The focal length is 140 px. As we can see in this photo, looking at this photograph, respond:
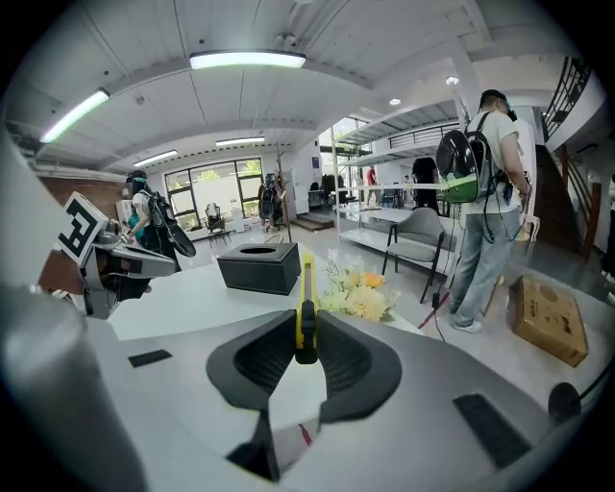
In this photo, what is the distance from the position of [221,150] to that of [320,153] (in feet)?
12.076

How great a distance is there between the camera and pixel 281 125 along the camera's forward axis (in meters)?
2.922

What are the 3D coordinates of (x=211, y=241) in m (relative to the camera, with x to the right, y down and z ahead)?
(-3.029, -0.045, 4.006)

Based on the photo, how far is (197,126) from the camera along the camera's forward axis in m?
2.110

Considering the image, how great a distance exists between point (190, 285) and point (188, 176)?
572.7 centimetres

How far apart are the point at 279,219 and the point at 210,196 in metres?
2.643

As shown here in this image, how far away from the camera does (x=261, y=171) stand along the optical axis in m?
4.878

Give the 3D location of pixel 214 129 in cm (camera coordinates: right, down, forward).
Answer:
(-206.6, -248.3, 233.9)

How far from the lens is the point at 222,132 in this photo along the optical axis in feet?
8.054

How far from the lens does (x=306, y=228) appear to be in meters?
4.023

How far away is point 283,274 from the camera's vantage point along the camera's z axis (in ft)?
1.040

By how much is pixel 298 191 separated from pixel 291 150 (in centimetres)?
162.6

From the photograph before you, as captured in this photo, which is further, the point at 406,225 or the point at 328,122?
the point at 328,122

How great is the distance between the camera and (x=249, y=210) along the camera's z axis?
5167 millimetres

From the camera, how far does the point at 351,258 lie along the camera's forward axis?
7.257 feet

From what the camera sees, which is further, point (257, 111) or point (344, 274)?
point (257, 111)

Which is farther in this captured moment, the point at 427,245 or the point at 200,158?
the point at 200,158
